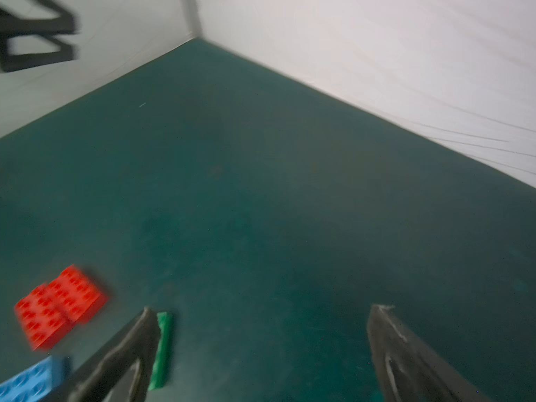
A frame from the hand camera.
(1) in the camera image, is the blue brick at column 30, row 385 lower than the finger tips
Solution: yes
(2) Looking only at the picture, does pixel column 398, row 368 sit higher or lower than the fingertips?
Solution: lower
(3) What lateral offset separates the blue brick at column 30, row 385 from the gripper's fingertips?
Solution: 0.232 m left
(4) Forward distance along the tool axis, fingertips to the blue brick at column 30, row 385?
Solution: ~0.068 m
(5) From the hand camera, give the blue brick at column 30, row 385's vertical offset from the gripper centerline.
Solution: 0.187 m down
